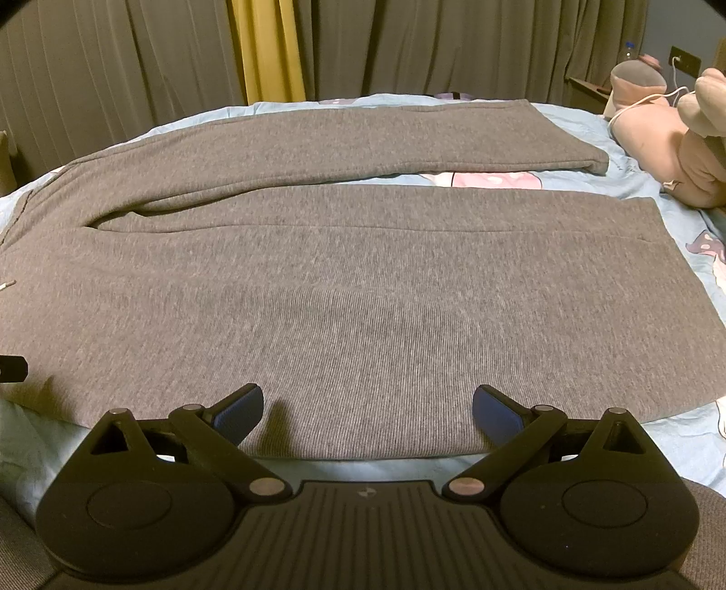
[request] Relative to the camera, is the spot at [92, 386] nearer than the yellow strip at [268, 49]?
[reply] Yes.
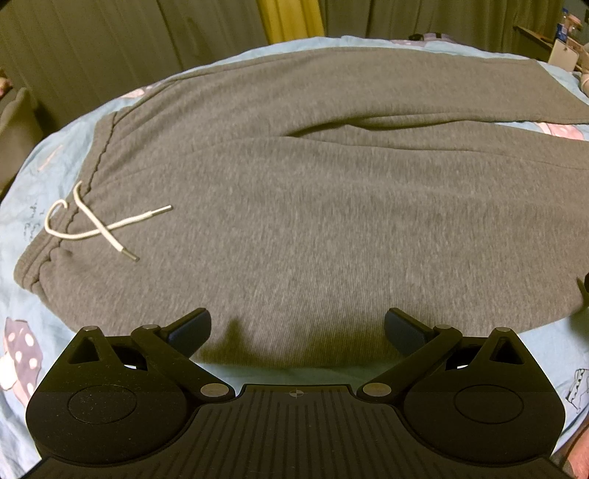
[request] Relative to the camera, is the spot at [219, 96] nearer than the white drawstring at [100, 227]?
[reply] No.
